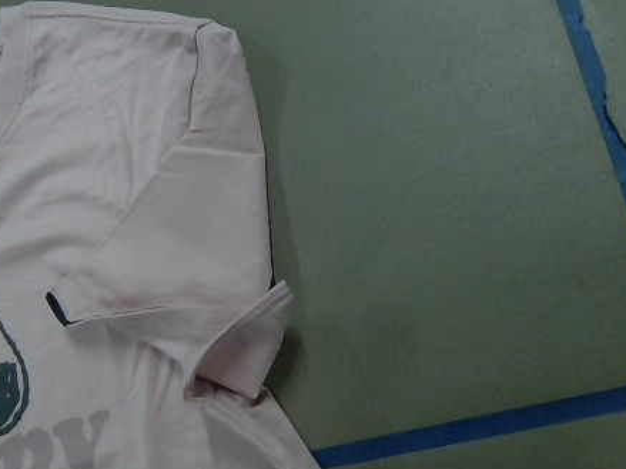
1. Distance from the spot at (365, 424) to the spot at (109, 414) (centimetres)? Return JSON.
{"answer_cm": 14.1}
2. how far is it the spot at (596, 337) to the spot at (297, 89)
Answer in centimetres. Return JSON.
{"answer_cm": 19.6}
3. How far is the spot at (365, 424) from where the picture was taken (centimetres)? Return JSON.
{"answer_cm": 31.7}
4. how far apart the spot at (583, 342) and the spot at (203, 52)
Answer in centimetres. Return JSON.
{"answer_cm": 25.5}
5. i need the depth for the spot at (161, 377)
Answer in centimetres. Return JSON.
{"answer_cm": 35.0}
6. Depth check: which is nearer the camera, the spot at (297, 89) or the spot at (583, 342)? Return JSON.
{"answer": "spot at (583, 342)"}
